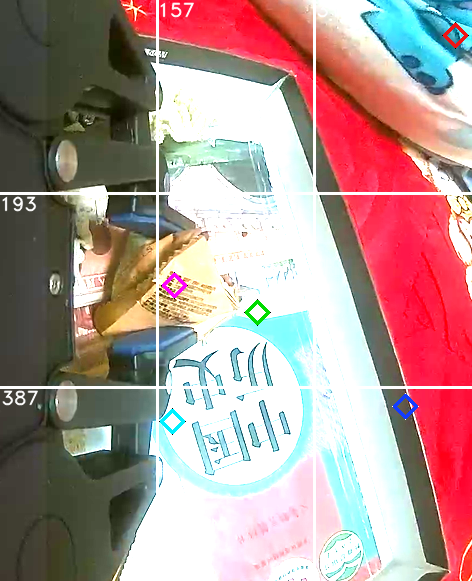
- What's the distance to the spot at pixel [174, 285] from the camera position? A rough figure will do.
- Looking through the camera, the spot at pixel [174, 285] is about 5 in away.
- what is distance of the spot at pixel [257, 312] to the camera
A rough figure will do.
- The spot at pixel [257, 312] appears at a camera distance of 8 in.
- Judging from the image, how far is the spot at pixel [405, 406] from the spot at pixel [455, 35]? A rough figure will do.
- As the crow flies, the spot at pixel [405, 406] to the spot at pixel [455, 35] is 11 in.
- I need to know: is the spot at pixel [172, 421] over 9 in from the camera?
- No.
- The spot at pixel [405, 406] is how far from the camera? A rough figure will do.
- The distance from the camera to the spot at pixel [405, 406] is 8 in.
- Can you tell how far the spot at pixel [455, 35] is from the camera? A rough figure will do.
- The spot at pixel [455, 35] has a depth from the camera of 9 in.
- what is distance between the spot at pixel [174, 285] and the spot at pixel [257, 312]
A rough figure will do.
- The direct distance between the spot at pixel [174, 285] and the spot at pixel [257, 312] works out to 3 in.
